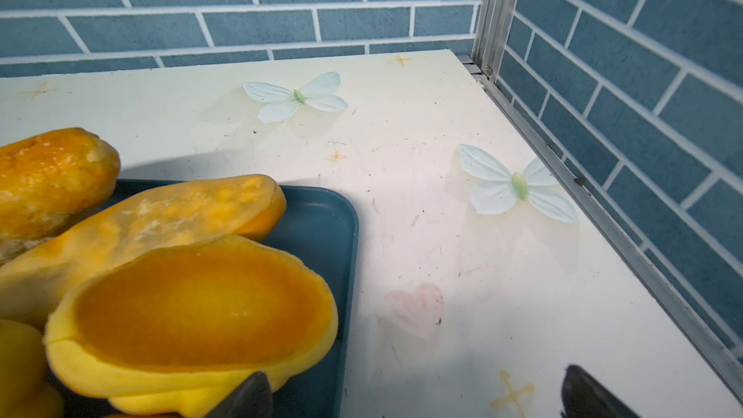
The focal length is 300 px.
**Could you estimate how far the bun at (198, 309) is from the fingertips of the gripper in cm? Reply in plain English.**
It's 8.4 cm.

